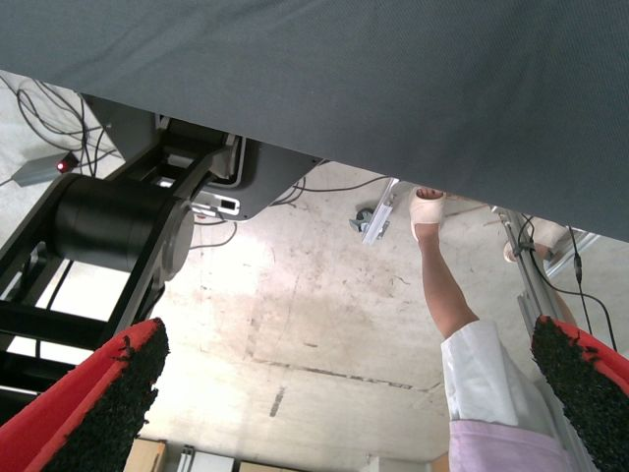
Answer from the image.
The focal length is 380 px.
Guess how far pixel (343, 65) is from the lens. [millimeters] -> Approximately 193 mm.
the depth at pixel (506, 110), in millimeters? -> It's about 201 mm away.
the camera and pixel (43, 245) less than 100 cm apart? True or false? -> true
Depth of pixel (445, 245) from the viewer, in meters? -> Pixel (445, 245) sits about 1.397 m away.
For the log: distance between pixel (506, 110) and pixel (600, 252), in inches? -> ~55.9 in
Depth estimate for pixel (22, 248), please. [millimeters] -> Around 425 mm.
